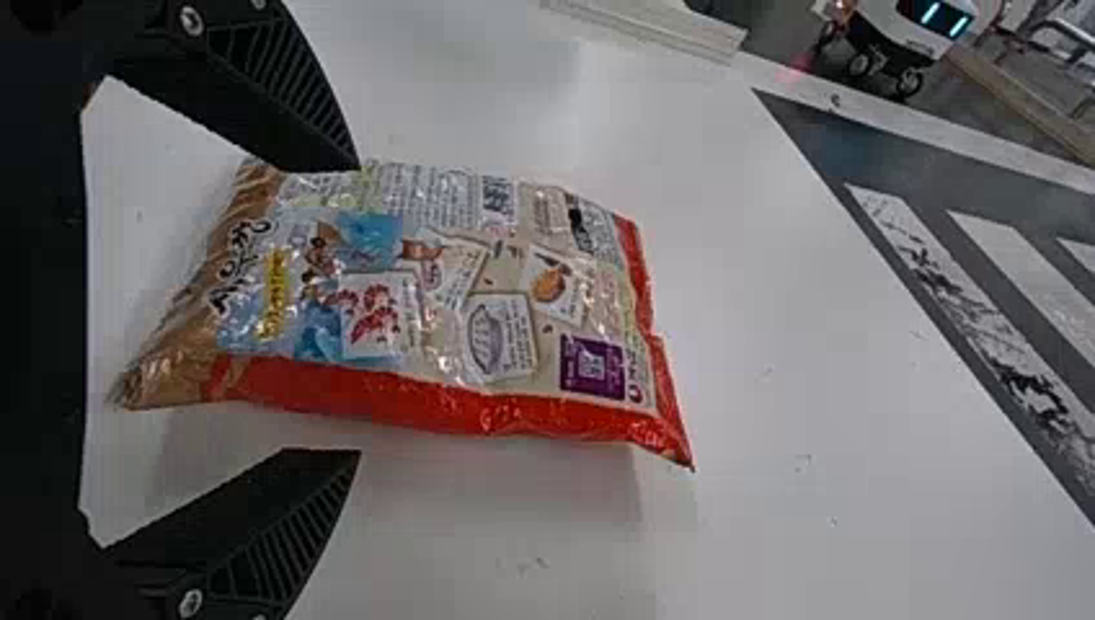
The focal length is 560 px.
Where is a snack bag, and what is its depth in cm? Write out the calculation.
Location: (411, 295)
Endpoints: (193, 277), (650, 326)
Apparent span = √((650 − 193)² + (326 − 277)²) = 460 px
Actual span ≈ 19.8 cm
Depth = focal length × actual span ÷ apparent span = 560 × 19.8 ÷ 460 = 24.1 cm
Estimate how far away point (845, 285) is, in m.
0.450
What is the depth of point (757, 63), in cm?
350.7
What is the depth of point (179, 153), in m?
0.291
